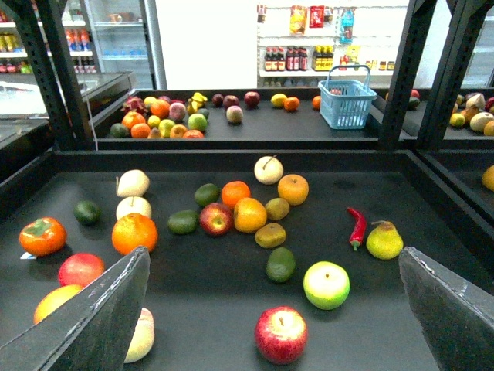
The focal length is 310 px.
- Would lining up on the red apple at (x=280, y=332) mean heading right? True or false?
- true
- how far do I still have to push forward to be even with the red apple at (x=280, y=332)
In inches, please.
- The along-axis distance from the fingertips to the red apple at (x=280, y=332) works out to 8.4 in.
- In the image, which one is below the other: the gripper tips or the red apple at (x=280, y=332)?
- The red apple at (x=280, y=332) appears below the gripper tips in the image.
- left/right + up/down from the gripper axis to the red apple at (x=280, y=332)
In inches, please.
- To line the gripper up with the red apple at (x=280, y=332) in its own frame, it should move 1.6 in to the right and 13.6 in down.
